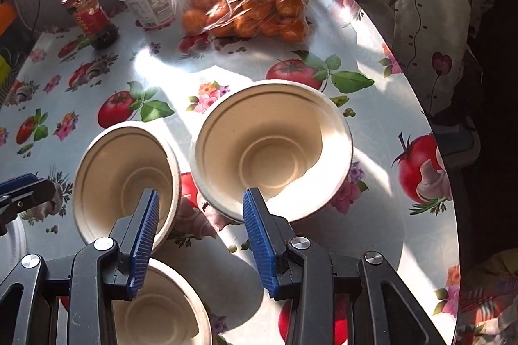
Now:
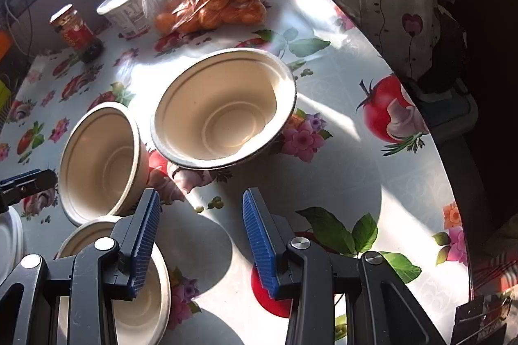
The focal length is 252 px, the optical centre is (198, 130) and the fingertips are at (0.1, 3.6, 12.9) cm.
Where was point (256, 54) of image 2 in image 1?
[311, 94]
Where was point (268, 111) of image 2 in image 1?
[311, 155]
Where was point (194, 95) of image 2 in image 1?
[235, 123]
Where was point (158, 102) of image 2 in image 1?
[198, 132]
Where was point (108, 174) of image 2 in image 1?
[128, 194]
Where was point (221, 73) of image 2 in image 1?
[268, 104]
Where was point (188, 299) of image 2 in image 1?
[216, 334]
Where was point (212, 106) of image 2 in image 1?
[251, 137]
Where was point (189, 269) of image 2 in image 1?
[218, 306]
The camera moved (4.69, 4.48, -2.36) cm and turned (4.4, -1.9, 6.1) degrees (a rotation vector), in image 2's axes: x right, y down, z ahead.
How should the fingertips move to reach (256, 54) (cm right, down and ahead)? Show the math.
Same point in image 1: (311, 94)
Lens distortion: too large to triangulate
Depth ~ 22.7 cm
Right of the camera ~ 5.5 cm
Down from the camera ~ -7.2 cm
Offset = (right, down, depth) - fingertips = (5.5, -7.2, 22.7) - (0.1, 3.6, 12.9) = (5.4, -10.8, 9.8) cm
If I closed now, would that point be between the fingertips? no
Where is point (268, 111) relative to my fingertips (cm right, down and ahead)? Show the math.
Same point in image 1: (311, 155)
Lens distortion: too large to triangulate
Depth ~ 23.3 cm
Right of the camera ~ 6.7 cm
Down from the camera ~ -1.8 cm
Offset = (right, down, depth) - fingertips = (6.7, -1.8, 23.3) - (0.1, 3.6, 12.9) = (6.6, -5.4, 10.4) cm
If I closed now, would that point be between the fingertips? no
